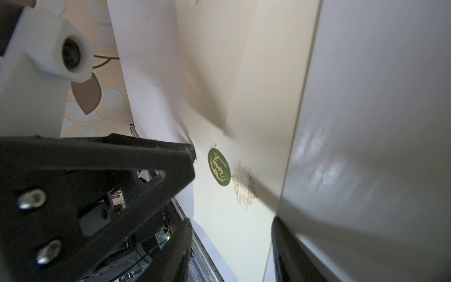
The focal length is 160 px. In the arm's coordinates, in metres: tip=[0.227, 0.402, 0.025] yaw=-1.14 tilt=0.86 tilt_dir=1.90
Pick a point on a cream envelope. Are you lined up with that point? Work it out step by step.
Cream envelope: at (246, 41)
Going straight down, the gripper lands at: (255, 208)
Offset right in the image ≈ -0.007 m
Offset up in the image ≈ 0.093 m
Image right, in the arm's axes = (cos(yaw), sin(yaw)) = (cos(-1.14), sin(-1.14)) = (0.418, -0.909)
Image up, in the arm's axes = (-sin(yaw), cos(yaw)) = (0.909, 0.418)
Move = offset right * image right + offset up * image up = -0.007 * (0.418, -0.909) + 0.093 * (0.909, 0.418) = (0.082, 0.045) m
New position = tip + move = (0.227, 0.402) + (0.082, 0.045) = (0.309, 0.447) m
Distance to move = sqrt(0.082^2 + 0.045^2) = 0.094 m
Lined up (within 0.02 m)? 0.094 >= 0.02, so no
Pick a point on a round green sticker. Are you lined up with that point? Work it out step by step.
Round green sticker: at (219, 168)
Going straight down, the gripper lands at: (255, 208)
Offset right in the image ≈ -0.039 m
Offset up in the image ≈ 0.010 m
Image right, in the arm's axes = (cos(yaw), sin(yaw)) = (cos(-1.14), sin(-1.14)) = (0.418, -0.909)
Image up, in the arm's axes = (-sin(yaw), cos(yaw)) = (0.909, 0.418)
Move = offset right * image right + offset up * image up = -0.039 * (0.418, -0.909) + 0.010 * (0.909, 0.418) = (-0.007, 0.040) m
New position = tip + move = (0.227, 0.402) + (-0.007, 0.040) = (0.220, 0.442) m
Distance to move = sqrt((-0.007)^2 + 0.040^2) = 0.041 m
Lined up (within 0.02 m)? 0.041 >= 0.02, so no
